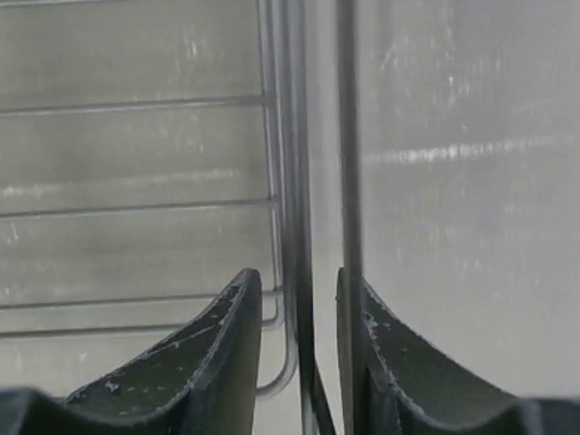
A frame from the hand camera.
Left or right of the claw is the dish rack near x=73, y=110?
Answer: Confirmed: left.
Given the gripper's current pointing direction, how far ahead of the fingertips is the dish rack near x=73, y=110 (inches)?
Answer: 2.4 inches along the approach axis.
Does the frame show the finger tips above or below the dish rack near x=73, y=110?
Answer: The finger tips appear below the dish rack near x=73, y=110 in the frame.
